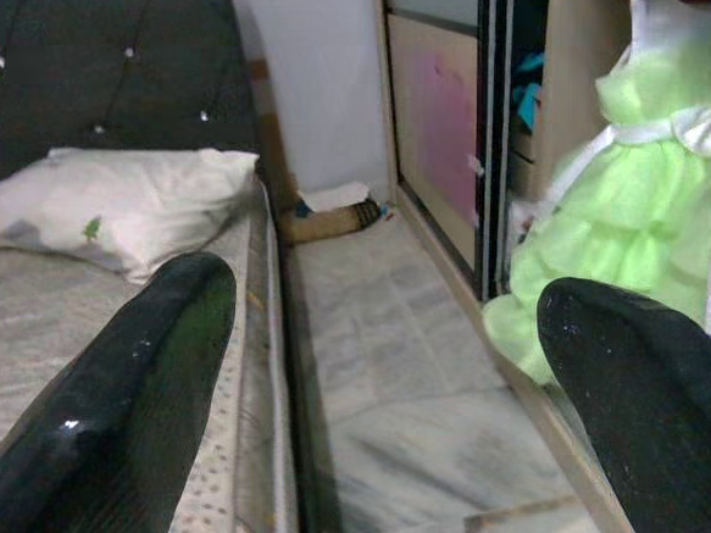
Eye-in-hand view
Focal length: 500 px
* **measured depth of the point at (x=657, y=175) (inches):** 28.2
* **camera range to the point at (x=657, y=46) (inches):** 27.1
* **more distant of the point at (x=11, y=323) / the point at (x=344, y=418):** point at (x=344, y=418)
